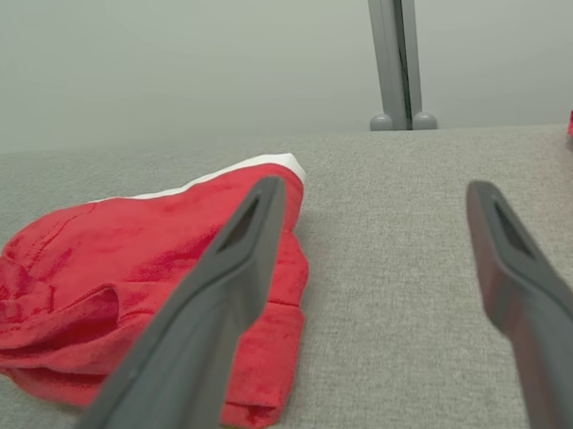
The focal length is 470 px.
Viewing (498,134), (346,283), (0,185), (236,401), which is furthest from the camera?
(0,185)

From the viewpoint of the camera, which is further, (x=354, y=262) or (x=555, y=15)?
(x=555, y=15)

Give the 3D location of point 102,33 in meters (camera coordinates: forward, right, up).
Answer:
(0.812, -0.304, 0.304)

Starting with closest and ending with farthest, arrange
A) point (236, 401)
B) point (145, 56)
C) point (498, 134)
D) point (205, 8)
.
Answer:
point (236, 401)
point (498, 134)
point (205, 8)
point (145, 56)

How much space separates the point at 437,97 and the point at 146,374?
0.699m

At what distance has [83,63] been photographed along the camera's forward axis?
867 mm

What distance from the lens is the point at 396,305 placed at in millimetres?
258

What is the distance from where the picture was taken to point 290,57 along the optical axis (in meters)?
0.724

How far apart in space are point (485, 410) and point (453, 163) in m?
0.214

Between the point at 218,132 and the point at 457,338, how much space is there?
700 millimetres

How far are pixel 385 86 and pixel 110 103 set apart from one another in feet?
1.677

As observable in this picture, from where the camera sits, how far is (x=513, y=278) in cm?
7.6

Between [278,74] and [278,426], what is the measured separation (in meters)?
0.618

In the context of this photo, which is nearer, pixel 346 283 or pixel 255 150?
pixel 346 283

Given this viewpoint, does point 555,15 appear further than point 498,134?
Yes

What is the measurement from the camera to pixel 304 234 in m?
0.328

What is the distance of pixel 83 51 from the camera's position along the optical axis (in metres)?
0.848

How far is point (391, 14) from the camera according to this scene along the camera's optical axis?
0.633m

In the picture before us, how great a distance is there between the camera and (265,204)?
0.098 meters

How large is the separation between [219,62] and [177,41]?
0.240ft

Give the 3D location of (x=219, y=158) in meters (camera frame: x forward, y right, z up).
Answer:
(0.467, -0.064, 0.055)

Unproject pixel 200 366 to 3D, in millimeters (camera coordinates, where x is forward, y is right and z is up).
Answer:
(70, -12, -21)

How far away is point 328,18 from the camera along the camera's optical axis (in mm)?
663
